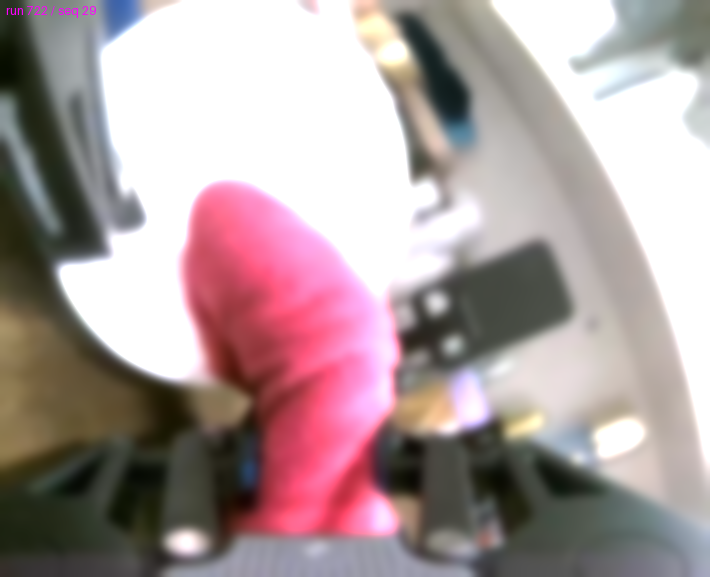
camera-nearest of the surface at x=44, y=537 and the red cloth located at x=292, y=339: The surface at x=44, y=537
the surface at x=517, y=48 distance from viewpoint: 0.318 m
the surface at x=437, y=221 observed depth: 0.400 m
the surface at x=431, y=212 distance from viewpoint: 0.419 m
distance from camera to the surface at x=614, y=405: 0.396 m
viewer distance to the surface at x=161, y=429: 0.141 m
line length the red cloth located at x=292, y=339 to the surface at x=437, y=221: 0.316 m
